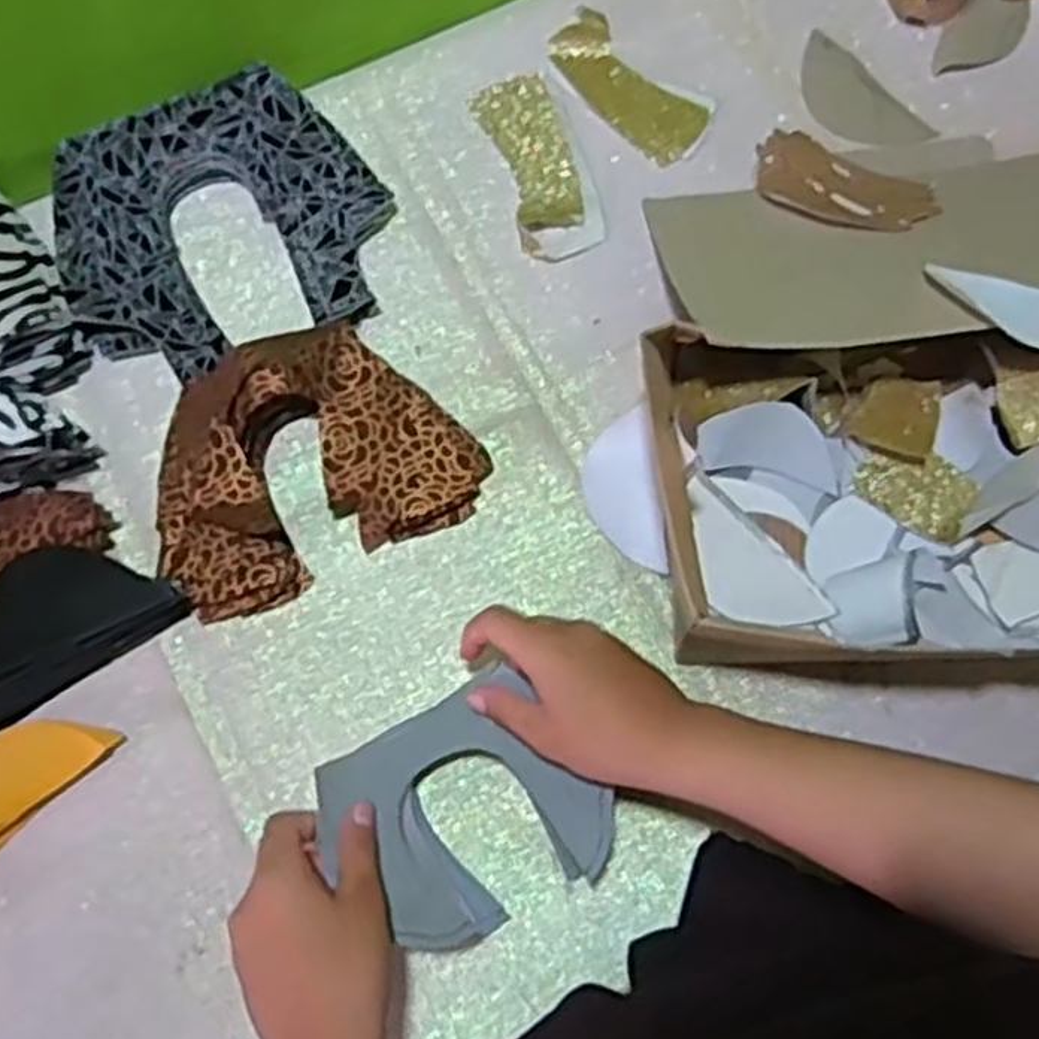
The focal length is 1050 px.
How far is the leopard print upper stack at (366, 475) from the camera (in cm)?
61.0
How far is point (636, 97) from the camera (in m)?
0.70
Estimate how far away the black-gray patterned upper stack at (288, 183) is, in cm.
66.2
